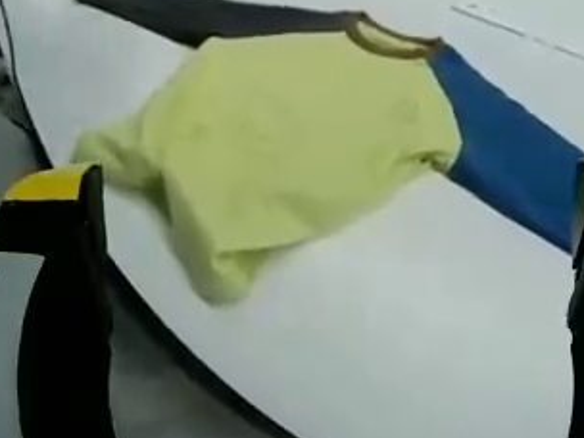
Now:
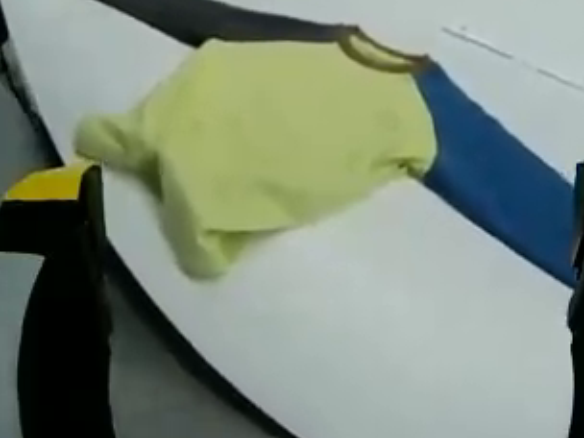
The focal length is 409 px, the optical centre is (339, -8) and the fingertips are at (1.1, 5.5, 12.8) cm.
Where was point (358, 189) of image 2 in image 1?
[380, 190]
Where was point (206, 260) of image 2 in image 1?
[222, 284]
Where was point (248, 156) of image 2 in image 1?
[259, 164]
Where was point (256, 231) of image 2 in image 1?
[274, 247]
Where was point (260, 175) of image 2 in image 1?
[274, 185]
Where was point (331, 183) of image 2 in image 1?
[350, 187]
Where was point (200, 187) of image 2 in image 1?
[210, 203]
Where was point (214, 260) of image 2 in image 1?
[230, 283]
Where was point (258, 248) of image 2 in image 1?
[277, 266]
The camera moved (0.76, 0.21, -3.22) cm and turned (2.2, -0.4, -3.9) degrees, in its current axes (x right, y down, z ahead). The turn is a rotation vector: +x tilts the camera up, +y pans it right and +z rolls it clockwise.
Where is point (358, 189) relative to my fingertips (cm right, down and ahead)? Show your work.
Same point in image 1: (380, 190)
Lens distortion: large, but it mostly cancels out here
With the camera's turn undone = (380, 190) rotated by (-2.2, 0.4, 3.9) degrees = (369, 212)
Shift in y = 212 - 189 = 23 px
Pixels from centre = 212 - (-8) = 220 px
Depth = (focal length * move down - pixels from centre * move ahead) / shift = (409 * 0.21 - 220 * (-3.22)) / 23 = (85.89 - (-708.4)) / 23 = 794.29 / 23 = 34.5 cm
Right of the camera ~ 1.8 cm
Down from the camera ~ 18.1 cm
Offset = (right, down, depth) - fingertips = (1.8, 18.1, 34.5) - (1.1, 5.5, 12.8) = (0.7, 12.6, 21.7) cm
Would the fingertips close on that exact spot? no
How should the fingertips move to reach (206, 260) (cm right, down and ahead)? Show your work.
Same point in image 1: (222, 284)
Lens distortion: too large to triangulate
Depth by eye ~ 24.3 cm
Right of the camera ~ -9.8 cm
Down from the camera ~ 19.8 cm
Offset = (right, down, depth) - fingertips = (-9.8, 19.8, 24.3) - (1.1, 5.5, 12.8) = (-10.9, 14.3, 11.5) cm
Would the fingertips close on that exact spot? no
